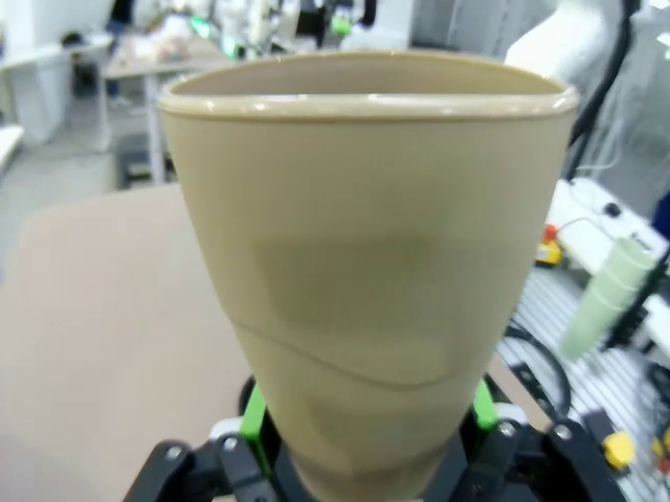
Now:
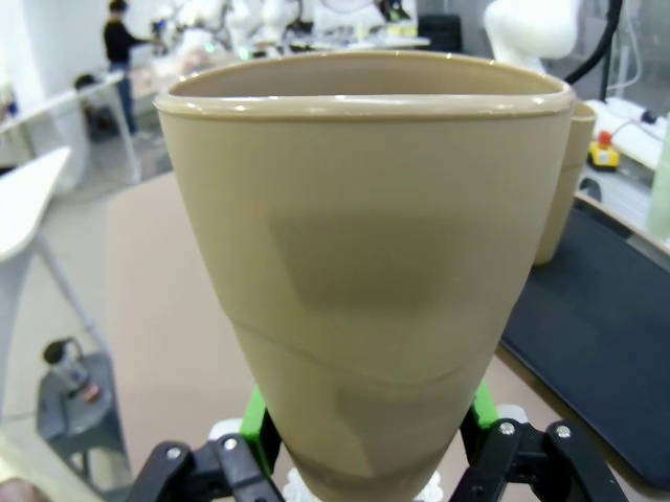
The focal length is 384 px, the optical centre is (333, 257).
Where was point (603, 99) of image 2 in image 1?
[570, 179]
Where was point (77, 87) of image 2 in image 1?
[64, 43]
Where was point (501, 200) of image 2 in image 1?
on the gripper
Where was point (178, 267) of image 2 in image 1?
[48, 324]
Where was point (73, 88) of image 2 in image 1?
[60, 44]
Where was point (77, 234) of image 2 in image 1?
[34, 193]
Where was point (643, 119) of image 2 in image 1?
[606, 211]
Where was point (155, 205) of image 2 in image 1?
[54, 240]
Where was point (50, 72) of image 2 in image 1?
[46, 21]
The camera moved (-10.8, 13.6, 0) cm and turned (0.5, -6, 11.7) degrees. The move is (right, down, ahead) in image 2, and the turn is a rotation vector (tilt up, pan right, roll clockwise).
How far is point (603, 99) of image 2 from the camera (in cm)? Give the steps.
Same point in image 1: (570, 179)
Lens distortion: too large to triangulate
Estimated depth ≈ 106.5 cm
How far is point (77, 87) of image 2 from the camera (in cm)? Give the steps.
Same point in image 1: (64, 43)
Lens distortion: too large to triangulate
Estimated depth ≈ 208.9 cm
